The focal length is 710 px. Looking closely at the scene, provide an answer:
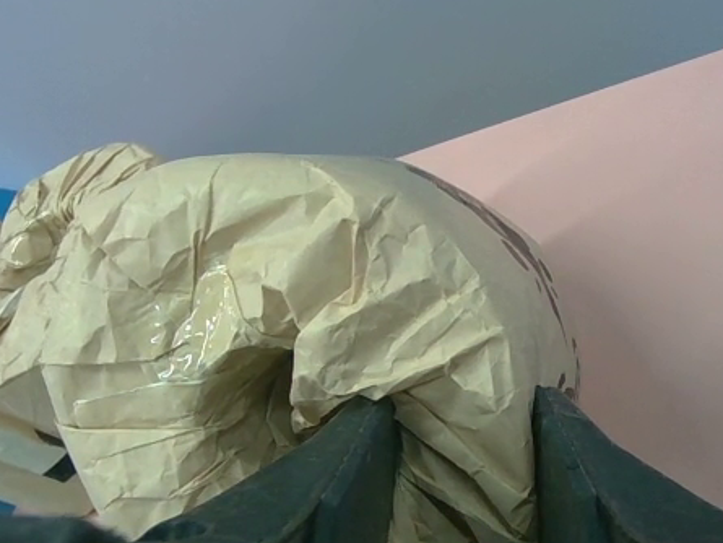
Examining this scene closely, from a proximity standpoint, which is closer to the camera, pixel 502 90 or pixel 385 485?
pixel 385 485

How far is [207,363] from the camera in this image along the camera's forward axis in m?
0.137

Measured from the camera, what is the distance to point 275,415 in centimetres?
15.5

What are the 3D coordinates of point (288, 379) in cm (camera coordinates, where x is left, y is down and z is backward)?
(1.5, 2.3, -15.5)

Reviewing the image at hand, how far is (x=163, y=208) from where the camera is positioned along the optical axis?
0.141 m

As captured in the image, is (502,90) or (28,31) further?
(502,90)

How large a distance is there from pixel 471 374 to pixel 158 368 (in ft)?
0.203

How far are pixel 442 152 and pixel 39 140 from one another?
0.887 feet

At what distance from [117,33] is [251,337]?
365 mm

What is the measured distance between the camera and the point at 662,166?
26.0 cm

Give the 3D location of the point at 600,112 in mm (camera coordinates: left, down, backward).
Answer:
(-104, -69, -298)

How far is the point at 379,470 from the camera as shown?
0.112 m

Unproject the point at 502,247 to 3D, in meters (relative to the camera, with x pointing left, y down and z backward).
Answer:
(-0.031, -0.005, -0.151)

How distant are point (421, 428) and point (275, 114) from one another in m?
0.388

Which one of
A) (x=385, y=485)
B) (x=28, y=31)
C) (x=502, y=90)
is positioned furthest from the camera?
(x=502, y=90)

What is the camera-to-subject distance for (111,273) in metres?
0.144

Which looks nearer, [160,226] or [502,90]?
[160,226]

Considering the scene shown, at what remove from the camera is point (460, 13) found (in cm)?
44.9

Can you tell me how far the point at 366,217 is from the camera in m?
0.129

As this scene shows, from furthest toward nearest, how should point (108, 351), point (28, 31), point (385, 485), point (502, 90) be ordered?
point (502, 90)
point (28, 31)
point (108, 351)
point (385, 485)

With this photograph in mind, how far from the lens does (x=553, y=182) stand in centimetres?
29.2

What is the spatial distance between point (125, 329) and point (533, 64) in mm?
398

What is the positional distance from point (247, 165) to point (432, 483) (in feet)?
0.226
